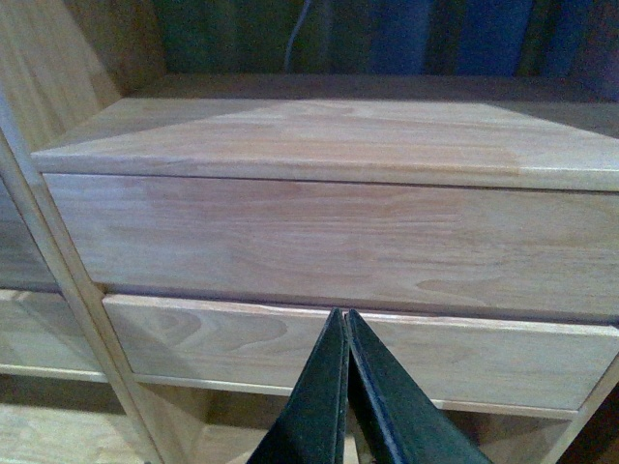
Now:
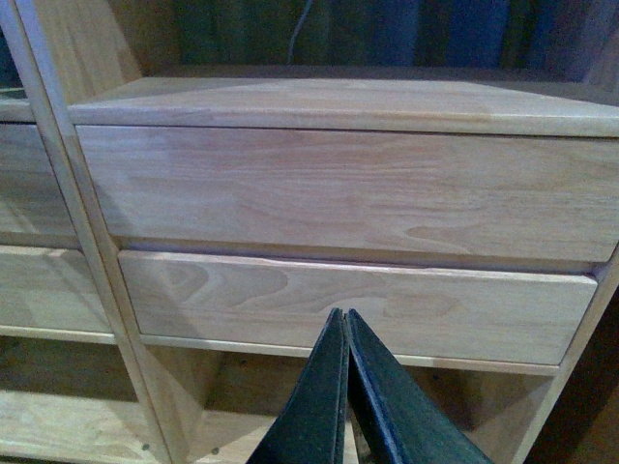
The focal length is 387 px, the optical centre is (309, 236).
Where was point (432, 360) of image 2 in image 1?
[442, 402]
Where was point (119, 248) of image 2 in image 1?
[103, 295]
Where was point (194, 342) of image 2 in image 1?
[191, 382]
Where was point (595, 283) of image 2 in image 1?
out of view
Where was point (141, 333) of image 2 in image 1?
[134, 372]
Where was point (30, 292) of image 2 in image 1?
[12, 333]
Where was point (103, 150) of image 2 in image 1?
[76, 199]
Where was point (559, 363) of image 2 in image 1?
[578, 408]
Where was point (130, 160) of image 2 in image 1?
[106, 210]
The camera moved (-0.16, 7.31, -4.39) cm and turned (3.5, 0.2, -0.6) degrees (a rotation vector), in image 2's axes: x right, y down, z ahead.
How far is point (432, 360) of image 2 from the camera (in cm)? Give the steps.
Match in image 1: (442, 402)
Lens distortion: small
With the camera's turn undone = (442, 402) rotated by (-3.5, -0.2, 0.6) degrees = (442, 432)
Parallax in y = 432 − 360 = 72 px
Pixels from centre = 432 − 236 = 196 px
Depth = (focal length × move down − pixels from centre × move ahead) ÷ parallax = (387 × 7.31 − 196 × (-4.39)) ÷ 72 = (2828.97 − (-860.44)) ÷ 72 = 3689.41 ÷ 72 = 51.2 cm
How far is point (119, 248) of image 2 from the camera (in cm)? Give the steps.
Match in image 1: (103, 295)
Lens distortion: small
With the camera's turn undone = (103, 295) rotated by (-3.5, -0.2, 0.6) degrees = (98, 317)
Parallax in y = 317 − 248 = 69 px
Pixels from centre = 317 − 236 = 81 px
Depth = (focal length × move down − pixels from centre × move ahead) ÷ parallax = (387 × 7.31 − 81 × (-4.39)) ÷ 69 = (2828.97 − (-355.59)) ÷ 69 = 3184.56 ÷ 69 = 46.2 cm
